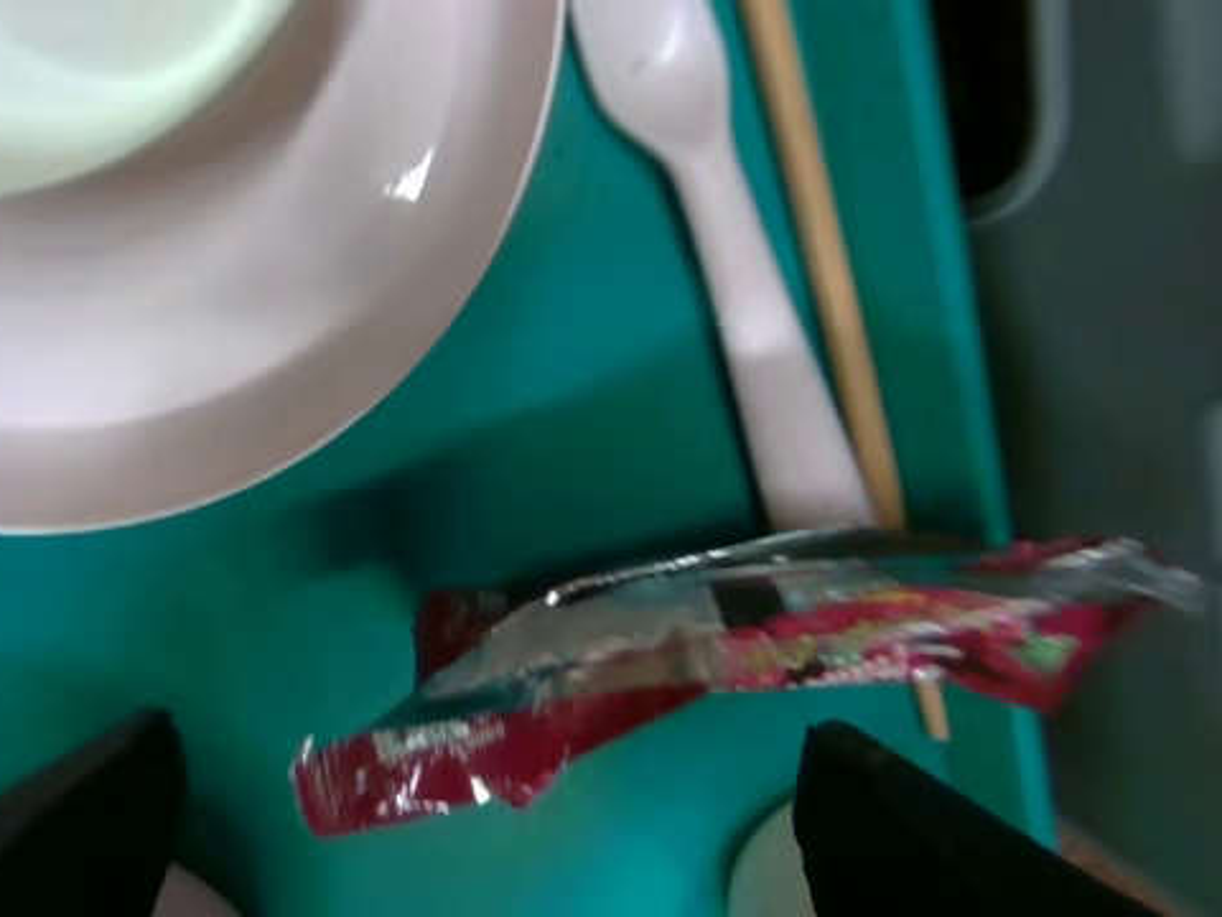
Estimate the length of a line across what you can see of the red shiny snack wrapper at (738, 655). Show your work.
Physical size ≈ 13.6 cm
Opposite edges: (390, 714), (1194, 579)
Size in pixels = √((1194 - 390)² + (714 - 579)²) = 815 px
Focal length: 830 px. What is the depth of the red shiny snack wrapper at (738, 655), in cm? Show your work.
Distance = focal length · physical size / size in pixels = 830 · 13.6 / 815 = 13.9 cm
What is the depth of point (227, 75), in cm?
14.5
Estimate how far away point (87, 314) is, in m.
0.154
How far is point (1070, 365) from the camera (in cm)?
14.8
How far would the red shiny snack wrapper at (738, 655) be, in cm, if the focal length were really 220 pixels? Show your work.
Distance = focal length · physical size / size in pixels = 220 · 13.6 / 815 = 3.7 cm
